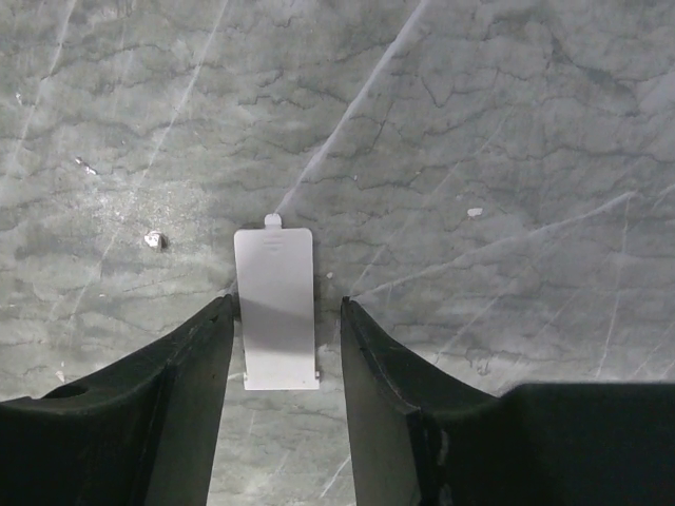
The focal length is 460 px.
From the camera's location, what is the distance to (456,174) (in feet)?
0.447

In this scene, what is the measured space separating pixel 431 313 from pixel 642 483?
0.412 feet

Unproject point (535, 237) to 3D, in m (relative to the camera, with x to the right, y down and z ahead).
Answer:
(0.061, -0.005, 0.146)

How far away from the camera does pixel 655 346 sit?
0.166m

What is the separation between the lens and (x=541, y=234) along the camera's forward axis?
146mm

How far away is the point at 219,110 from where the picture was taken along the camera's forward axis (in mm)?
125

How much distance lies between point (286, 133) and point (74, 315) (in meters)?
0.095

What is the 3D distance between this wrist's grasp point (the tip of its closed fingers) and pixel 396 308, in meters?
0.037

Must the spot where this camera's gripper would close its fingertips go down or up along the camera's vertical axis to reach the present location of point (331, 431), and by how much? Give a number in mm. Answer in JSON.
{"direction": "down", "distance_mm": 50}

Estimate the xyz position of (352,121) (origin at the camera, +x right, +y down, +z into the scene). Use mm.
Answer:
(4, -37, 128)

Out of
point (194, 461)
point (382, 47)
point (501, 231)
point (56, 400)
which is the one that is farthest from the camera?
point (501, 231)

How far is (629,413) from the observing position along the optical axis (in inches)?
1.33

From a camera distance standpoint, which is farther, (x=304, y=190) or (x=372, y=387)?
(x=304, y=190)

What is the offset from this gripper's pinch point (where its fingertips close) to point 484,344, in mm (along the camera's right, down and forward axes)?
(68, 14, 14)

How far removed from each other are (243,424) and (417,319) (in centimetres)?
7.7

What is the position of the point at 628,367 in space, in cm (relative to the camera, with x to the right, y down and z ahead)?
(10.3, 4.0, 16.9)

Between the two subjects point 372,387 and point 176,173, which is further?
point 176,173

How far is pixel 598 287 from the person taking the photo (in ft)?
0.508

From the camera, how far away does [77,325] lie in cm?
15.0

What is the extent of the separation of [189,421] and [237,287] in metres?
0.064

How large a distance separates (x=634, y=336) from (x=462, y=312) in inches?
2.41

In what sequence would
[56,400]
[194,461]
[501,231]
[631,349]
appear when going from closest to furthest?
1. [56,400]
2. [194,461]
3. [501,231]
4. [631,349]

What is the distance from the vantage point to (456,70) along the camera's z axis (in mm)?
124

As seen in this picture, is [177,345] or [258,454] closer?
[177,345]

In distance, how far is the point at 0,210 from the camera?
132 mm

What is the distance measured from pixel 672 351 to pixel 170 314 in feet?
0.571

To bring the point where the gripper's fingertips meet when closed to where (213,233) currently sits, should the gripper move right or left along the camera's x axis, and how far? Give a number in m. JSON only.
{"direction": "left", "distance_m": 0.021}
